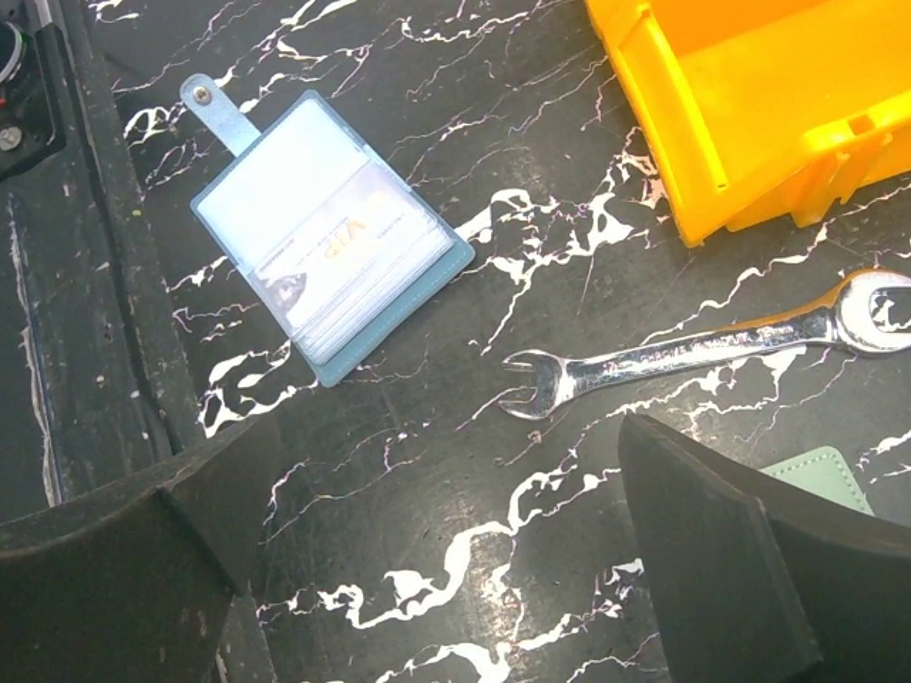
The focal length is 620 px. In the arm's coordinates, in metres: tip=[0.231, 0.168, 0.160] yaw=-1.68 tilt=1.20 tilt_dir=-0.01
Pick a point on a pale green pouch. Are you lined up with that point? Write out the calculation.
Pale green pouch: pixel (830, 477)
Going straight down, the gripper lands at: (519, 481)
Error right in the picture ≈ 0.120 m
Error up in the picture ≈ -0.007 m
Picture right, in the arm's axes = (cos(yaw), sin(yaw)) = (cos(-1.68), sin(-1.68)) = (-0.109, -0.994)
Picture up, in the arm's axes = (-sin(yaw), cos(yaw)) = (0.994, -0.109)
Move = error right × picture right + error up × picture up = 0.120 × (-0.109, -0.994) + (-0.007) × (0.994, -0.109) = (-0.020, -0.119) m
Goal = tip + move = (0.231, 0.168) + (-0.020, -0.119) = (0.211, 0.049) m
Distance to move = √((-0.020)² + (-0.119)²) = 0.121 m
Lined up (within 0.02 m)? 0.121 ≥ 0.02, so no
